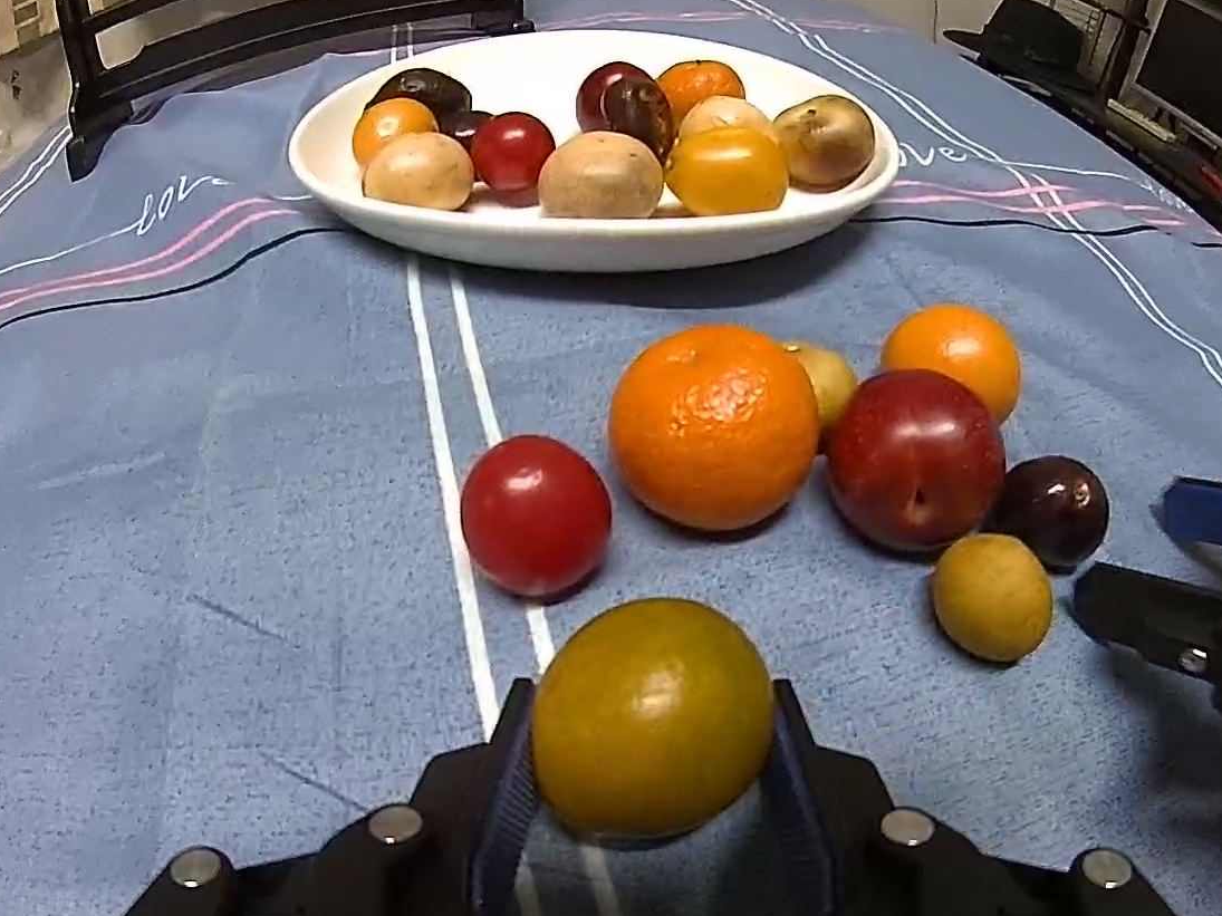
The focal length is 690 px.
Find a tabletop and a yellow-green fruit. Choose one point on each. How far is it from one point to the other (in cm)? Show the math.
Tabletop: at (92, 507), depth ≈ 14.4 cm
Yellow-green fruit: at (652, 715), depth ≈ 9.5 cm
Offset in the image plane ≈ 15.7 cm
Depth offset = 14.4 − 9.5 = 4.9 cm
Straight-line distance = √(offset in the image plane² + depth offset²) = √(15.7² + 4.9²) = 16.4 cm
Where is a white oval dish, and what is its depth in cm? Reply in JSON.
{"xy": [594, 244], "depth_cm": 18.0}
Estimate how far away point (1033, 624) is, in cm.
12.5
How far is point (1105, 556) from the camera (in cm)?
15.8
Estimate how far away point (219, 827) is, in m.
0.103
